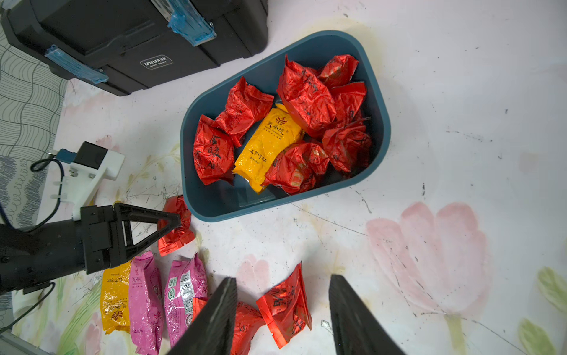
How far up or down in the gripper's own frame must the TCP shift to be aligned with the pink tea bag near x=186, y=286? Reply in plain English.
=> For the arm to point straight at the pink tea bag near x=186, y=286, its up/down shift in the gripper's frame is 6.5 in down.
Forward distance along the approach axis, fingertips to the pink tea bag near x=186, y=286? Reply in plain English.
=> About 4.6 in along the axis.
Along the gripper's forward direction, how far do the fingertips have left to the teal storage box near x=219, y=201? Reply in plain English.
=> It's 6.9 in.
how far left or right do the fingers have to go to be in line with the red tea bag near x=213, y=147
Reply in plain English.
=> 3.8 in to the left, roughly.
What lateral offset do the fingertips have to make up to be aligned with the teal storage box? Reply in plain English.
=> 3.5 in to the left or so.
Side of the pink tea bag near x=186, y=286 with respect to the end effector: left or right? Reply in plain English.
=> I'd say left.
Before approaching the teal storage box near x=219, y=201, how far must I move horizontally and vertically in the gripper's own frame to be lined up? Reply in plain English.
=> Move the gripper 3.5 in to the left and 2.9 in down.
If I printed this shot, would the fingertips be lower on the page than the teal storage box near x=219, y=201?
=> Yes.
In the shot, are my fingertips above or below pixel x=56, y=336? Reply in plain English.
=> The fingertips appear above pixel x=56, y=336 in the shot.
